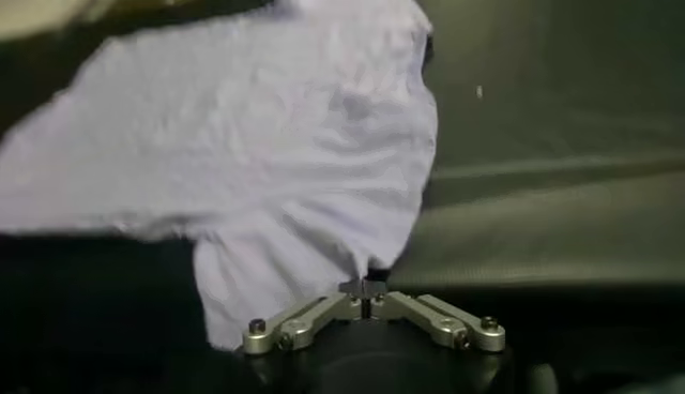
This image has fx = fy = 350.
> Point 451,94 — depth in meters?
0.379 metres
> In this image, is point 486,20 over 0.8 metres away from the camera? Answer yes or no.
no
> Camera-to-point 667,85 range in meters?
0.314 metres
> Could you estimate how far point 426,226 is from the camera in meters?
0.289 metres
> If you measured straight from point 667,85 to point 81,329 with a ruler, what would you get in meters?
0.572 metres
> For this image, determine the depth of point 81,329. Use meters.
0.316 metres
> Which is nearer to the camera, would you say: point 572,103 or point 420,270?
point 420,270
